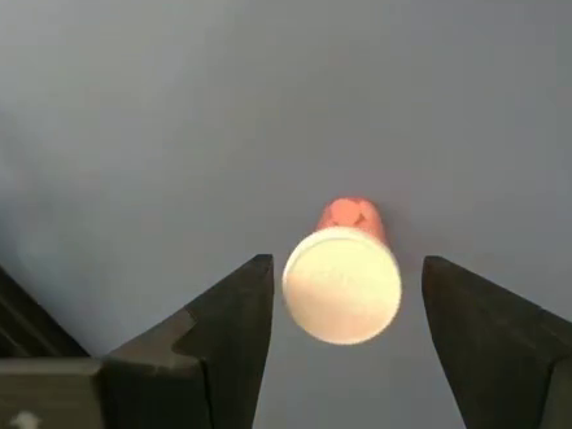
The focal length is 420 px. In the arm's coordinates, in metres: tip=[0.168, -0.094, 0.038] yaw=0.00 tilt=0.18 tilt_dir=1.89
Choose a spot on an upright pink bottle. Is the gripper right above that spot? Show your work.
Upright pink bottle: pixel (343, 278)
Where the gripper would land: (349, 272)
Error right in the picture ~ -0.002 m
Error up in the picture ~ 0.007 m
Picture right, in the arm's axes = (cos(yaw), sin(yaw)) = (cos(0.00), sin(0.00)) = (1.000, 0.000)
Picture up, in the arm's axes = (-sin(yaw), cos(yaw)) = (0.000, 1.000)
Move = error right * picture right + error up * picture up = -0.002 * (1.000, 0.000) + 0.007 * (0.000, 1.000) = (-0.002, 0.007) m
Target = tip + move = (0.168, -0.094) + (-0.002, 0.007) = (0.166, -0.087) m
Length of the move = sqrt((-0.002)**2 + 0.007**2) = 0.007 m
Lined up (within 0.02 m)? 0.007 < 0.02, so yes
